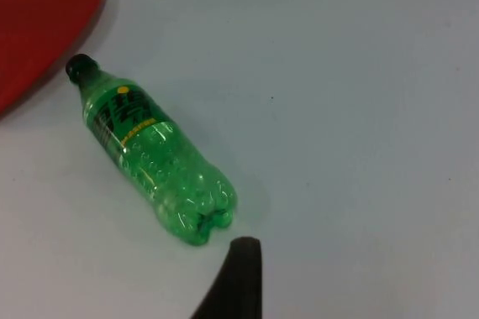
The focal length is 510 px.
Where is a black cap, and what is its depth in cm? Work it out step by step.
Position in the image: (81, 63)
Opposite edges: (68, 74), (91, 58)
Apparent size = √((91 − 68)² + (74 − 58)²) = 28 px
Real size ≈ 2.8 cm
Depth = focal length × real size ÷ apparent size = 510 × 2.8 ÷ 28 = 51.0 cm
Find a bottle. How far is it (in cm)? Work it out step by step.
Position in the image: (192, 196)
Opposite edges: (120, 168), (172, 121)
Apparent size = √((172 − 120)² + (168 − 121)²) = 70 px
Real size ≈ 6.1 cm
Depth = focal length × real size ÷ apparent size = 510 × 6.1 ÷ 70 = 44.4 cm
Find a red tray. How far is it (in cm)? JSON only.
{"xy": [34, 8], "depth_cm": 63.4}
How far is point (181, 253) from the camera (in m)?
0.423
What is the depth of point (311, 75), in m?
0.549
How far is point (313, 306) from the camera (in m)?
0.391
